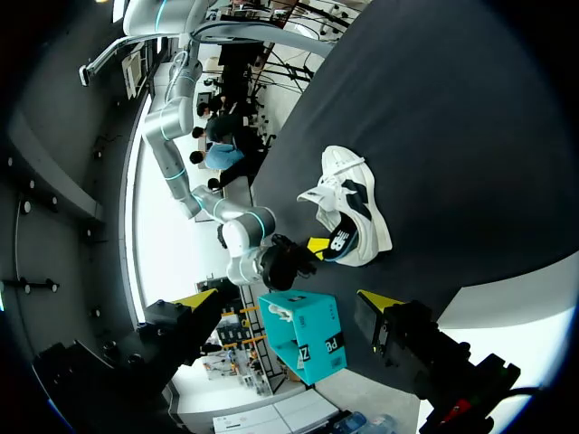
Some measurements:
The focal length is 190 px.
* **farther of point column 256, row 350 and point column 293, row 302:** point column 256, row 350
* **measured depth of point column 279, row 211:** 88.1 centimeters
* **point column 297, row 177 camera distance:** 69.3 centimeters
* **estimated depth of point column 359, row 198:** 36.8 centimeters
* **point column 201, row 255 depth:** 305.7 centimeters
* **point column 201, row 255 / point column 279, row 211 distance:** 269.9 centimeters
* **viewer distance to point column 228, row 359:** 270.0 centimeters
